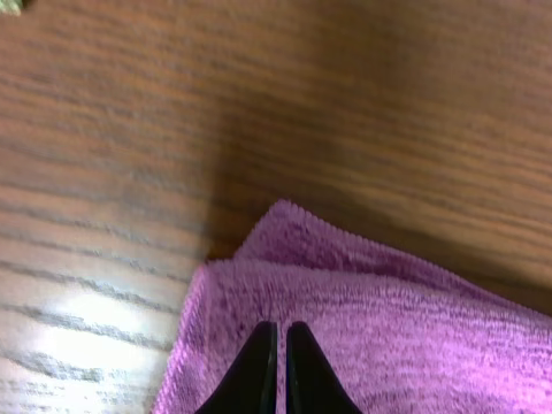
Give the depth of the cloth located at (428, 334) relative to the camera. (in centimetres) Its depth is about 14.6 centimetres.
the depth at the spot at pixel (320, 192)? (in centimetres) Somewhere near 15.0 centimetres.
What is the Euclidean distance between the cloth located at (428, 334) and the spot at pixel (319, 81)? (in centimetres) Roughly 10.8 centimetres in a straight line.
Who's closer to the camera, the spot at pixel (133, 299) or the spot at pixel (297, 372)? I'd say the spot at pixel (297, 372).
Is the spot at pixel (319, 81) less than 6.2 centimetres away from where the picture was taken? no
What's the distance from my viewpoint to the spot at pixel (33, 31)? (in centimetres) Its depth is about 12.8 centimetres.
